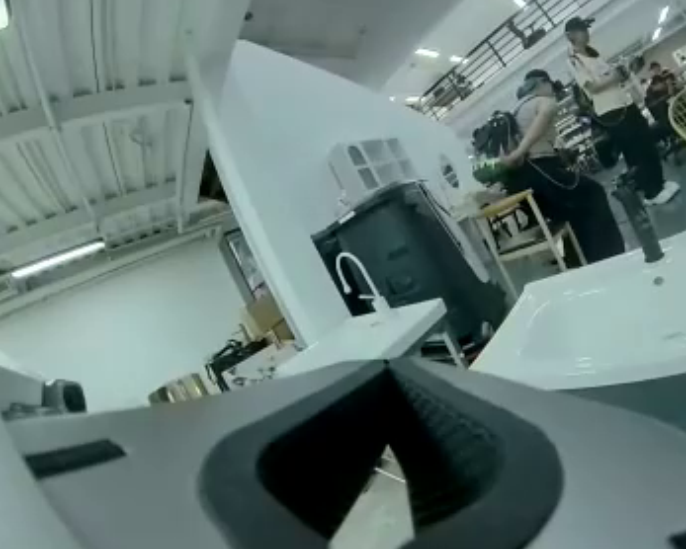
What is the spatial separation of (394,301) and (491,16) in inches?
282.34

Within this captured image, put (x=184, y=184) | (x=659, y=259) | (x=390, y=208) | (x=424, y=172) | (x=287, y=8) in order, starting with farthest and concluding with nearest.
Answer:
(x=287, y=8) → (x=424, y=172) → (x=184, y=184) → (x=390, y=208) → (x=659, y=259)

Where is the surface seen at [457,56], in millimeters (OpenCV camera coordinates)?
(2719, -5318, 5731)

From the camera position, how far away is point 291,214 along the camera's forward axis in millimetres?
1670

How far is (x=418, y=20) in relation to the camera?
509.6cm

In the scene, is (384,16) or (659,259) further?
(384,16)

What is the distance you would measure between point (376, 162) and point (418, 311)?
7.542 ft

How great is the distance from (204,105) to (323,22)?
541.3 cm

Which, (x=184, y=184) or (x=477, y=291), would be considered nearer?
(x=477, y=291)

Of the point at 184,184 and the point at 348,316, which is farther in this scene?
the point at 184,184

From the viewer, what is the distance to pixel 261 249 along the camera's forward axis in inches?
65.93

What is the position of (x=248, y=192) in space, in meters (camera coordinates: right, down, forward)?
(-0.521, -0.428, 1.566)

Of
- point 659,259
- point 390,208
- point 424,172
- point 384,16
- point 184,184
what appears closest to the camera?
point 659,259

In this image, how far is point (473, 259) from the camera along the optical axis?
1.731 m

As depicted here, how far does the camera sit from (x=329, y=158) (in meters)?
3.001

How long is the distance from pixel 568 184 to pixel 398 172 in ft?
6.782

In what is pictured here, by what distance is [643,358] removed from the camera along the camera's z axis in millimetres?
309

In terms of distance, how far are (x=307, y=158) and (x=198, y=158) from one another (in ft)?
3.489

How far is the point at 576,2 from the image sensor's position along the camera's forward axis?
9.491ft

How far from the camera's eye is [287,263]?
1.598 metres

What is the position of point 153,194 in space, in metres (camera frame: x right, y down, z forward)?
(-2.248, -0.848, 3.210)

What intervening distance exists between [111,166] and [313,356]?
273.2 cm

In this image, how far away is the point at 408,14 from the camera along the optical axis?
5.048m
